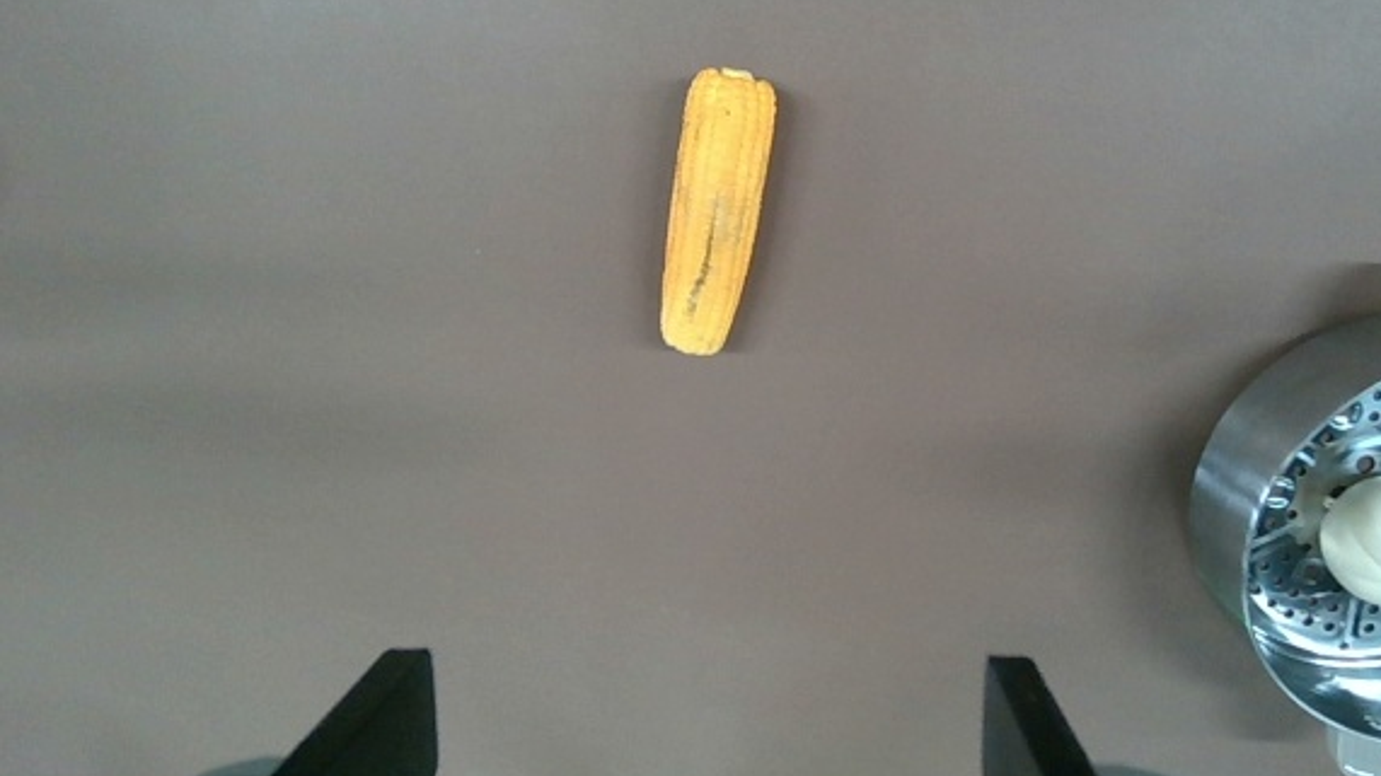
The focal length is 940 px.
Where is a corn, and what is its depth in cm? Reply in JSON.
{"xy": [729, 114], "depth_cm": 47.9}
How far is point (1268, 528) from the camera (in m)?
0.578
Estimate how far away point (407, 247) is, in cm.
54.6
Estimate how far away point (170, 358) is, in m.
0.569
